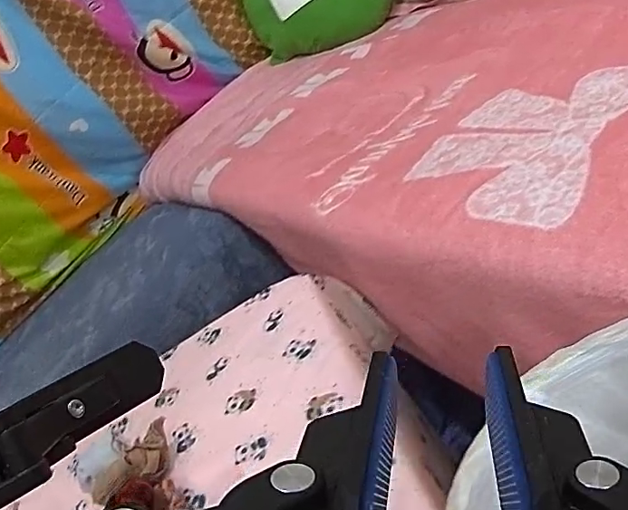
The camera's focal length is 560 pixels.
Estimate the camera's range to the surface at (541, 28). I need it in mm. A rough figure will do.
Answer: Roughly 703 mm.
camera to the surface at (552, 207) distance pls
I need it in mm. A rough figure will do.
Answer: Approximately 416 mm.
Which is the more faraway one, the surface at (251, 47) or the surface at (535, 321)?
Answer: Looks like the surface at (251, 47).
